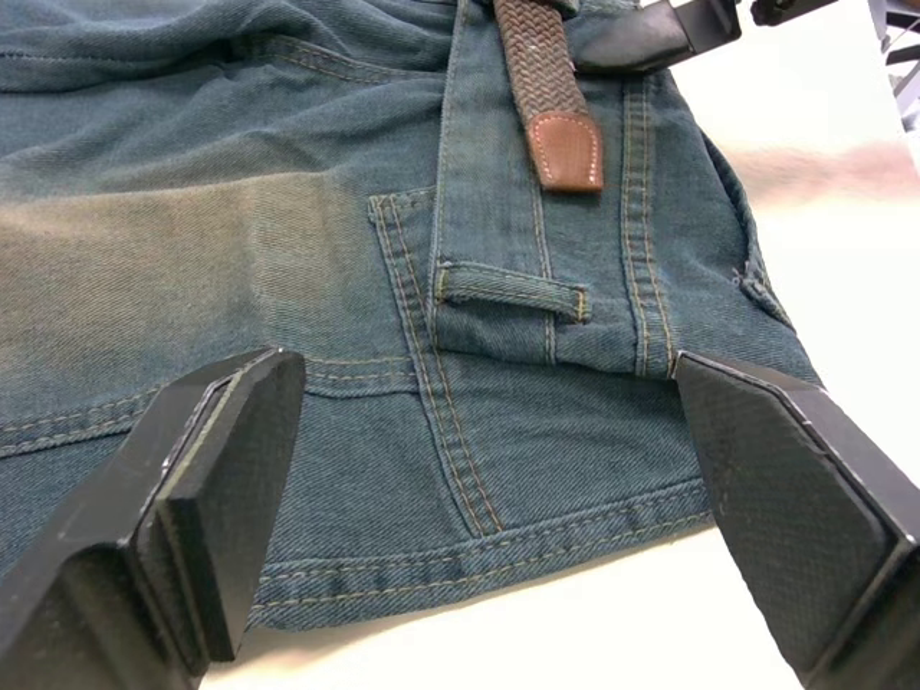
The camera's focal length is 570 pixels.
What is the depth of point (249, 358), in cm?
8.9
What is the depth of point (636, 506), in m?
0.197
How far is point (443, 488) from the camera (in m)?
0.198
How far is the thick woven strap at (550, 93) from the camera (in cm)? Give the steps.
Real size ≈ 2.9 cm
Edge pixels: (516, 104), (576, 86)
Size in the image = √((576 - 516)² + (104 - 86)²) = 63 px
Distance from the camera = focal length × real size / size in the image = 570 × 2.9 / 63 = 26.2 cm
